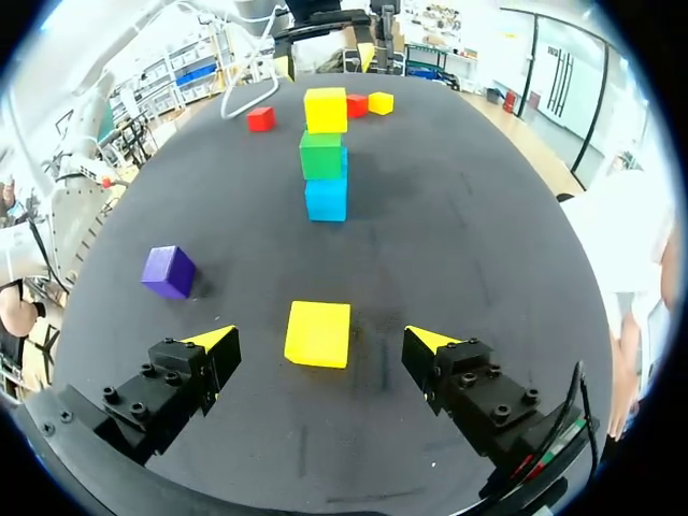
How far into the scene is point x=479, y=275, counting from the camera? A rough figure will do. 15 cm.
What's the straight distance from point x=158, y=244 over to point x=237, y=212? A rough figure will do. 9 cm.
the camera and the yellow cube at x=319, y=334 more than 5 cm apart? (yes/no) Yes.
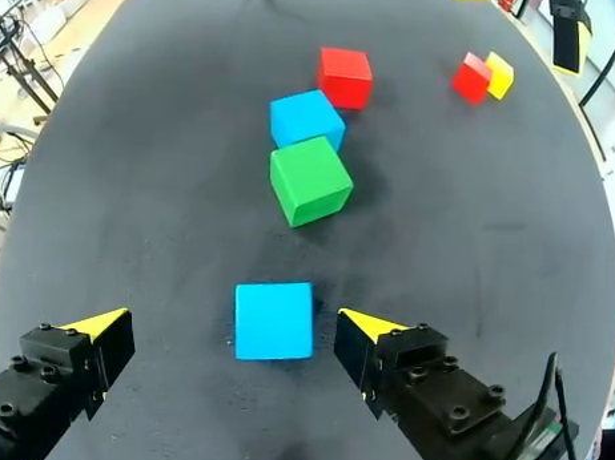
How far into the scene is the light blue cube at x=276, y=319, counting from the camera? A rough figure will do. 10 cm.
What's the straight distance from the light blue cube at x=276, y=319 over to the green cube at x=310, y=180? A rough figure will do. 6 cm.
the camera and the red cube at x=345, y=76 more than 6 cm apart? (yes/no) Yes.
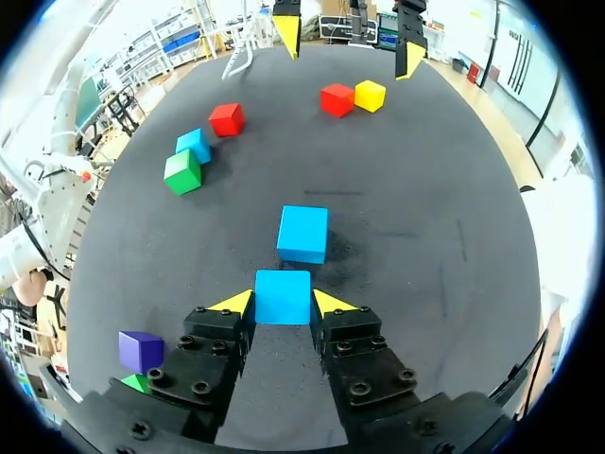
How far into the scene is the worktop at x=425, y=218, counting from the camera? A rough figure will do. 14 cm.
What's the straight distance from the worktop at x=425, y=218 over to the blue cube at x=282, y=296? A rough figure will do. 14 cm.
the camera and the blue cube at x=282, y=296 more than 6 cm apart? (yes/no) Yes.
